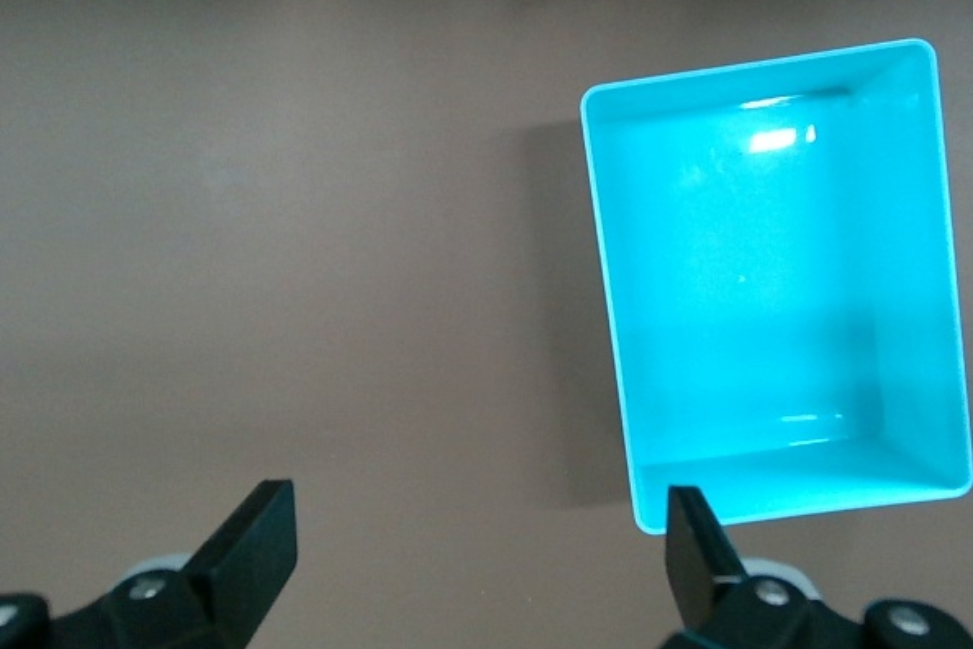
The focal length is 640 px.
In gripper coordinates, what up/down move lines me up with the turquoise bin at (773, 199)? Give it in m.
up 0.074
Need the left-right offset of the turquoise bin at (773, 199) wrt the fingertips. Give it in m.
right 0.221
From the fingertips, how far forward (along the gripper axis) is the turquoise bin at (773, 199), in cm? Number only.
37.8
